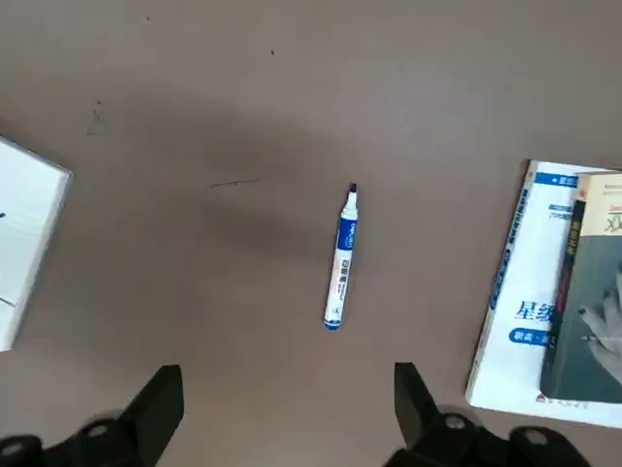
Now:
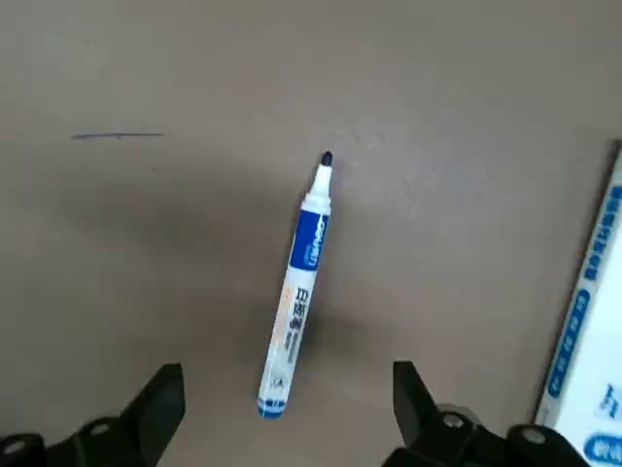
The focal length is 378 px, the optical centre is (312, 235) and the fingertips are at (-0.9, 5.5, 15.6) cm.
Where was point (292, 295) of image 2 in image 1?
[339, 264]
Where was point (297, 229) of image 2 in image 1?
[340, 228]
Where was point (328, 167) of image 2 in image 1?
[354, 193]
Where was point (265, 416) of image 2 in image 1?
[328, 328]
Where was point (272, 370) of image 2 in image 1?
[331, 304]
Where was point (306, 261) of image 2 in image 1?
[346, 245]
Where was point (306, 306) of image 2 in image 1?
[348, 269]
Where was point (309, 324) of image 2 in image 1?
[350, 277]
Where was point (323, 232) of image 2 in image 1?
[354, 228]
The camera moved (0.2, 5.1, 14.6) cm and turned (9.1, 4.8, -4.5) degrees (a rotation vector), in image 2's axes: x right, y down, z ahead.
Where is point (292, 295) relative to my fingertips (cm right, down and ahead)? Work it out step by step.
In image 1: (339, 264)
Lens distortion: small
Without the rotation = (339, 264) rotated by (-9.1, -4.8, 4.5) degrees = (303, 326)
Shift in y = 326 - 295 = 31 px
Pixels from centre = 326 - 235 = 91 px
Depth = (focal length * move down - pixels from centre * move ahead) / shift = (378 * 5.1 - 91 * 14.6) / 31 = (1927.8 - 1328.6) / 31 = 599.2 / 31 = 19.3 cm
Right of the camera = (x - centre x) * depth / focal length = (292 - 312) * 19.3 / 378 = -1.0 cm
Down from the camera = (y - centre y) * depth / focal length = (295 - 235) * 19.3 / 378 = 3.1 cm
Offset = (right, down, depth) - fingertips = (-1.0, 3.1, 19.3) - (-0.9, 5.5, 15.6) = (-0.1, -2.4, 3.7) cm
Between the fingers? no
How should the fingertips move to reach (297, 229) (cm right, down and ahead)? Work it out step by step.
In image 1: (340, 228)
Lens distortion: small
Without the rotation = (340, 228) rotated by (-9.1, -4.8, 4.5) degrees = (306, 289)
Shift in y = 289 - 229 = 60 px
Pixels from centre = 289 - 235 = 54 px
Depth = (focal length * move down - pixels from centre * move ahead) / shift = (378 * 5.1 - 54 * 14.6) / 60 = (1927.8 - 788.4) / 60 = 1139.4 / 60 = 19.0 cm
Right of the camera = (x - centre x) * depth / focal length = (297 - 312) * 19.0 / 378 = -0.8 cm
Down from the camera = (y - centre y) * depth / focal length = (229 - 235) * 19.0 / 378 = -0.3 cm
Offset = (right, down, depth) - fingertips = (-0.8, -0.3, 19.0) - (-0.9, 5.5, 15.6) = (0.1, -5.8, 3.4) cm
Between the fingers? no
